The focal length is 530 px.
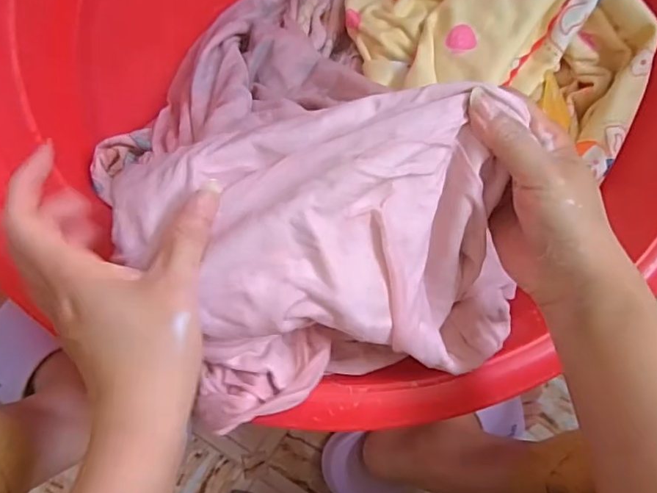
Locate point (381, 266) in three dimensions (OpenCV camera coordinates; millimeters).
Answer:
(30, 11, 301)

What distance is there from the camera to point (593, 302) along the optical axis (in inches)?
10.86

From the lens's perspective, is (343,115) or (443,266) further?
(443,266)

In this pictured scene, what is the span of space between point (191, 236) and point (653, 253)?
0.37m

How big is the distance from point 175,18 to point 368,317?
1.545 feet

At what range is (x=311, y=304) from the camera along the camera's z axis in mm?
290

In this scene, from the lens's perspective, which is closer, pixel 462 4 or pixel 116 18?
pixel 462 4

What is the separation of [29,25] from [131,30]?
0.12 metres

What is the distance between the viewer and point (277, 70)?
1.688ft

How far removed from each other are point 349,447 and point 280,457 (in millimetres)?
79

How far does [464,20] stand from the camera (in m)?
0.47

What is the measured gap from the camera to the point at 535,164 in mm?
278

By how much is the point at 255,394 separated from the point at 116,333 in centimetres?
10.2

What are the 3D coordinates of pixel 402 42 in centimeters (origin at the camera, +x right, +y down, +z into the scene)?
(6.9, -18.9, 48.7)

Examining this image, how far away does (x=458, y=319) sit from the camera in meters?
0.37

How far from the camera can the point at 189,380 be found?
25.2cm

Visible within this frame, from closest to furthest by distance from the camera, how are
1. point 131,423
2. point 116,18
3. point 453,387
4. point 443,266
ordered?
point 131,423 → point 443,266 → point 453,387 → point 116,18

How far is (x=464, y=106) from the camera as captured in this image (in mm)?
285

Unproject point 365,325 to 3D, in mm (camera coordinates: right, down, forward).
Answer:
(21, 45, 302)

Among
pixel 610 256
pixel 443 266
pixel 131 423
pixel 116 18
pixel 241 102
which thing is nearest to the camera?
pixel 131 423

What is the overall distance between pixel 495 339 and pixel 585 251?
131mm

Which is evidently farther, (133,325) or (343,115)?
(343,115)

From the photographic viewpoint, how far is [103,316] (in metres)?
0.24
